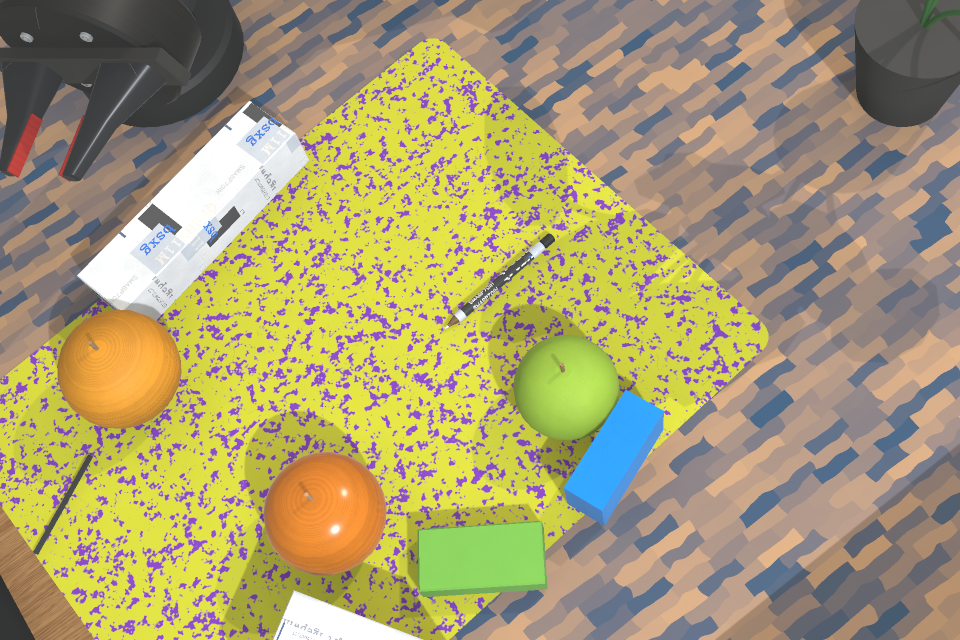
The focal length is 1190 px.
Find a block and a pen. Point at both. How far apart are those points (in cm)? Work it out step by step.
Block: pixel (481, 559), depth ≈ 72.2 cm
Pen: pixel (501, 280), depth ≈ 80.8 cm
Difference across the image ≈ 17.3 cm
Depth difference = 80.8 - 72.2 = 8.6 cm
Distance = √(difference across the image² + depth difference²) = √(17.3² + 8.6²) = 19.3 cm
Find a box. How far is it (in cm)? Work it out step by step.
Location: (196, 214)
Edge pixels: (109, 304), (285, 126)
Apparent size = √((285 - 109)² + (304 - 126)²) = 250 px
Physical size ≈ 17.3 cm
Depth = focal length · physical size / apparent size = 1190 · 17.3 / 250 = 82.3 cm
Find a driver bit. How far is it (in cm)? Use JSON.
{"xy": [63, 504], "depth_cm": 78.9}
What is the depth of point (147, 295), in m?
0.81
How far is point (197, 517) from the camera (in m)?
0.78
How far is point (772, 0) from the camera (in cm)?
87.9
